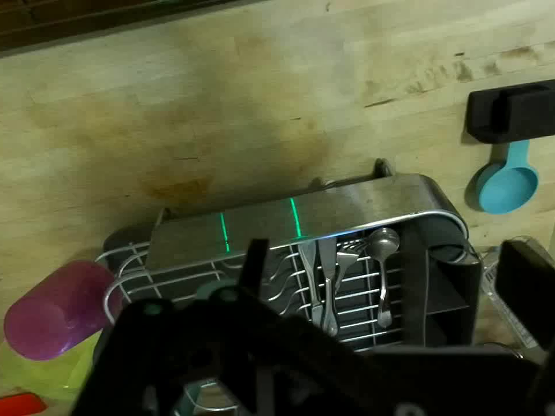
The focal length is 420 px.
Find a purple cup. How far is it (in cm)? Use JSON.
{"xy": [56, 316], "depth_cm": 35.7}
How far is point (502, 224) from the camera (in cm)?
56.2
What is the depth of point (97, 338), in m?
0.583
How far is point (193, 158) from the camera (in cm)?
44.9
